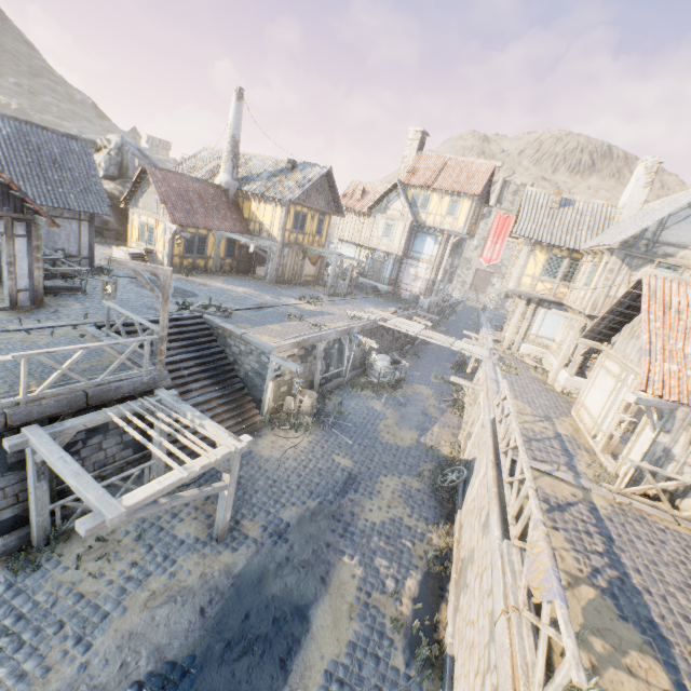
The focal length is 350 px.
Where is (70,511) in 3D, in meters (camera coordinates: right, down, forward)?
(-6.71, 4.05, 8.44)

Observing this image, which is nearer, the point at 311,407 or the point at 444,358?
the point at 311,407

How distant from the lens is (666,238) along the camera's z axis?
14.7 meters

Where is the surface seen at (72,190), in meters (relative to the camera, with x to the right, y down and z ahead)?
(-12.34, -7.01, 15.64)

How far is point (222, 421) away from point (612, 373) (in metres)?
14.6

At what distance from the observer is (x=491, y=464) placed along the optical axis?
947cm

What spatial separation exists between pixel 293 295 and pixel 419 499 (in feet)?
51.5

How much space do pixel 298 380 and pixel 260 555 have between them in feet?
20.0

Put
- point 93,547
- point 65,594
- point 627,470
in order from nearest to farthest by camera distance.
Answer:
point 65,594 → point 93,547 → point 627,470

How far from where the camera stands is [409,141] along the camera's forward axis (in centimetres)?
3141

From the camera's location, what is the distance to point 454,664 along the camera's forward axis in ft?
23.7

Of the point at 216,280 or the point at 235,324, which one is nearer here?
the point at 235,324

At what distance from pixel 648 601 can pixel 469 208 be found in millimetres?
27326

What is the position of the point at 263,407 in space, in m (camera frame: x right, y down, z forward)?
(-3.41, 2.60, 14.45)

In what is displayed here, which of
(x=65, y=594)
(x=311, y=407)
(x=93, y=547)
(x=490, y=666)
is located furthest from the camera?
(x=311, y=407)

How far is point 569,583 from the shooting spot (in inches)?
249

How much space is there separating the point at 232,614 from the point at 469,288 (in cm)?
6261

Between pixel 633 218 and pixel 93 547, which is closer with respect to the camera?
pixel 93 547

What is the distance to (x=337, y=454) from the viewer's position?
13.7 m

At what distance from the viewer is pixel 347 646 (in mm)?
7473

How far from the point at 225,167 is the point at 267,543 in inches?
965

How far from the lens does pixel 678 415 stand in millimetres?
8836

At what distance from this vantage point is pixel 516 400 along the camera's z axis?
48.4ft
